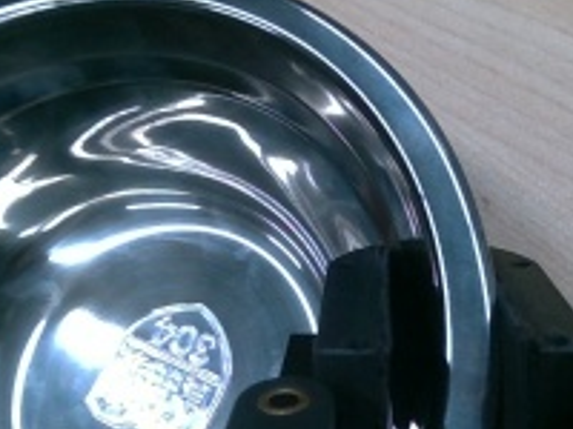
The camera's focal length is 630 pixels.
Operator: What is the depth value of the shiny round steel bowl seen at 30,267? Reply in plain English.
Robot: From where the picture was taken, the shiny round steel bowl seen at 30,267 is about 13.5 cm away.
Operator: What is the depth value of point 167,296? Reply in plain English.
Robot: From where the picture was taken, point 167,296 is about 12.8 cm away.
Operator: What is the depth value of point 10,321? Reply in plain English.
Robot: From where the picture was taken, point 10,321 is about 13.1 cm away.
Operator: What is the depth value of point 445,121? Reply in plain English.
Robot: From where the picture was taken, point 445,121 is about 14.7 cm away.
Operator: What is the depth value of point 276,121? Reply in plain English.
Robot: From where the picture was taken, point 276,121 is about 11.5 cm away.
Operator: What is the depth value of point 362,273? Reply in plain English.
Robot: From where the picture was taken, point 362,273 is about 8.5 cm away.
